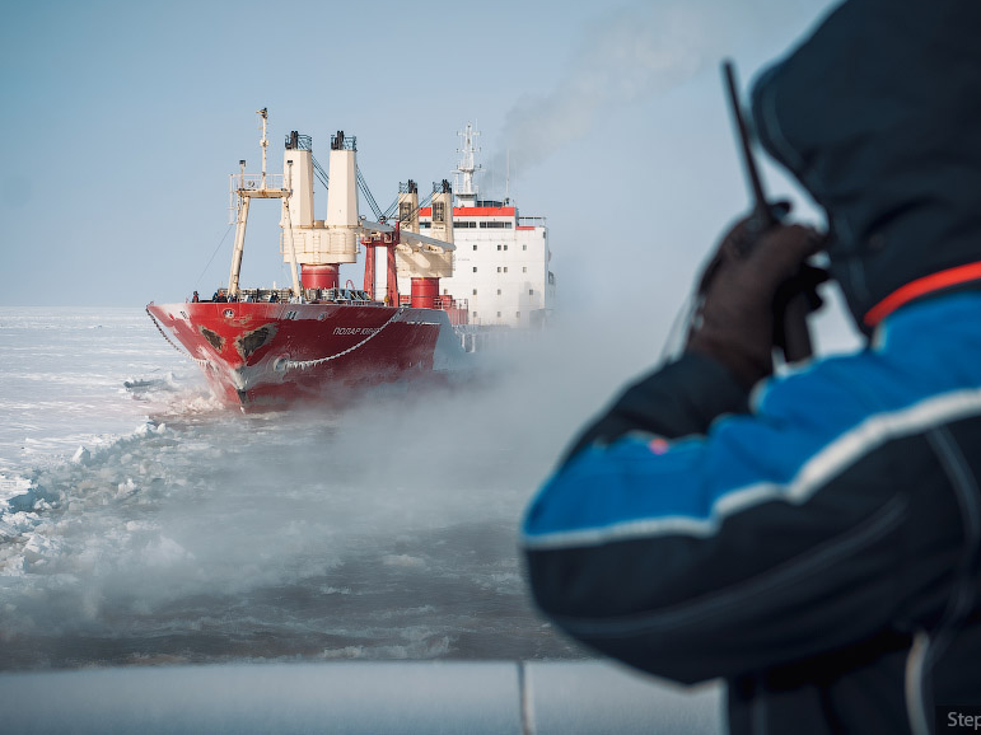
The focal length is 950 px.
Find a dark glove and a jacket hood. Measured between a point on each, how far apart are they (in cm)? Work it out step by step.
Dark glove: pixel (753, 294), depth ≈ 110.2 cm
Jacket hood: pixel (947, 129), depth ≈ 104.7 cm
Offset in the image plane ≈ 27.0 cm
Depth offset = 110.2 - 104.7 = 5.5 cm
Distance = sqrt(offset in the image plane^2 + depth offset^2) = sqrt(27.0^2 + 5.5^2) = 27.6 cm
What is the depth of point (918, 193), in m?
1.048
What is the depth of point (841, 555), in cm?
101.2
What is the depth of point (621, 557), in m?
1.028
